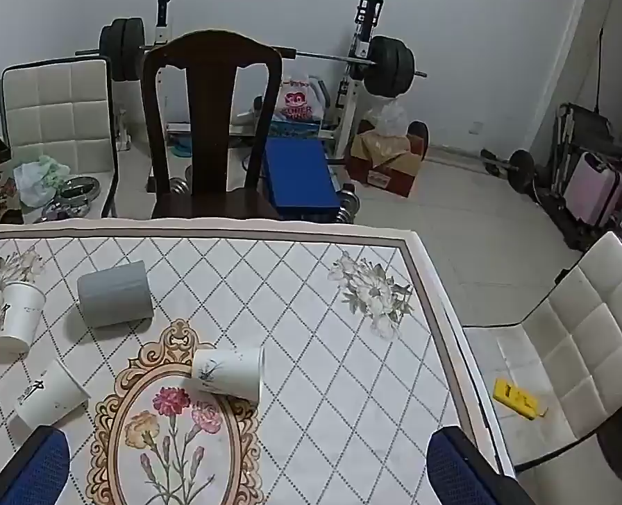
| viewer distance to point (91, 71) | 117 centimeters. |
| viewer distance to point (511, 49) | 234 centimeters. |
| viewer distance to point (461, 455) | 9 centimeters. |
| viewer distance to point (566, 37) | 228 centimeters. |
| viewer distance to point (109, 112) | 126 centimeters. |
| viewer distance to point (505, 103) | 263 centimeters. |
